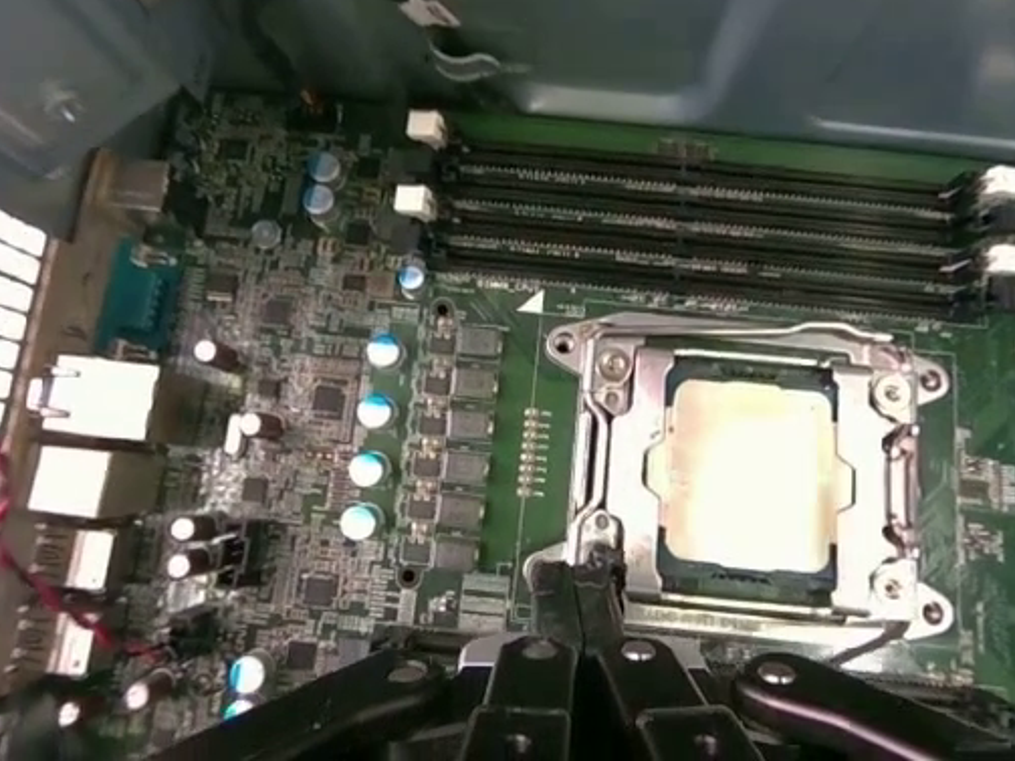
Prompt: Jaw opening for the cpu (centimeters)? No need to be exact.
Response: 5

